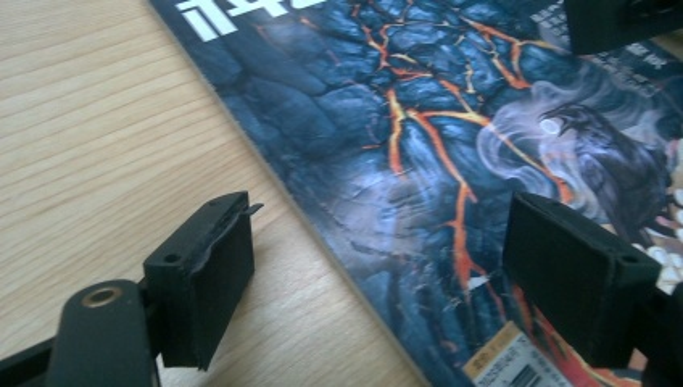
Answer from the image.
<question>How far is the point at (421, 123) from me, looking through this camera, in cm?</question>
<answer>About 12.4 cm</answer>
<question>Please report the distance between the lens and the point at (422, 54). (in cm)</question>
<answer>About 14.4 cm</answer>
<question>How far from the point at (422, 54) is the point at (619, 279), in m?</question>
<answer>About 0.111 m</answer>
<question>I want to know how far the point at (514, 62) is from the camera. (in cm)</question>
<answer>About 14.7 cm</answer>
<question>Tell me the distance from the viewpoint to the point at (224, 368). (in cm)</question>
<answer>About 8.6 cm</answer>
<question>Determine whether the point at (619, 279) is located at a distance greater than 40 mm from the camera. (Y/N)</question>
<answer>Y</answer>
